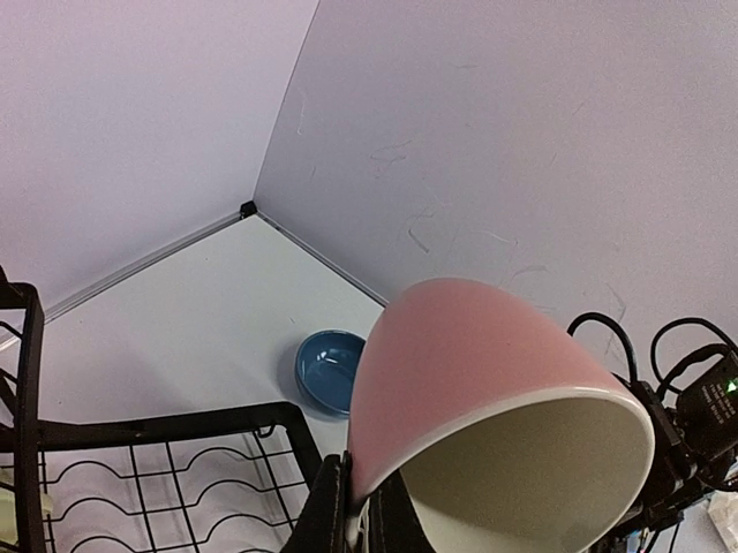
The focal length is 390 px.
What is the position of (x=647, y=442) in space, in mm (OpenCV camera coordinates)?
(72, 43, 73)

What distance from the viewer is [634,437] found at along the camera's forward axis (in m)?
0.08

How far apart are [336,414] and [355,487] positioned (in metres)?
0.36

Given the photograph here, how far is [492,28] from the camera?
0.41 m

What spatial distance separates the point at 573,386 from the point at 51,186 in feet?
1.47

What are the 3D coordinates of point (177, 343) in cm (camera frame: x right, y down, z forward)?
(-21.4, 8.8, 42.5)

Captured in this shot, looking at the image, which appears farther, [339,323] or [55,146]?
[339,323]

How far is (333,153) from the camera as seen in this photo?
0.59m

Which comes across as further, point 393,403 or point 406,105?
point 406,105

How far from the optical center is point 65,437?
24.4cm

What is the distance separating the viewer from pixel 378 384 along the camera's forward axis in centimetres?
9.3

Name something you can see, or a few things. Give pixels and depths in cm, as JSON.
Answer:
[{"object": "blue bowl", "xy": [330, 370], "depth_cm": 47.1}]

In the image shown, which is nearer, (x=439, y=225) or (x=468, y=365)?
(x=468, y=365)

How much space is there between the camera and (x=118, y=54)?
0.29 meters

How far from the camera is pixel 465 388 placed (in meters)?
0.07

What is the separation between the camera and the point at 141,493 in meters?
0.27

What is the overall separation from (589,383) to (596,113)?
46.9 cm

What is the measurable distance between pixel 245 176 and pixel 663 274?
2.197 feet
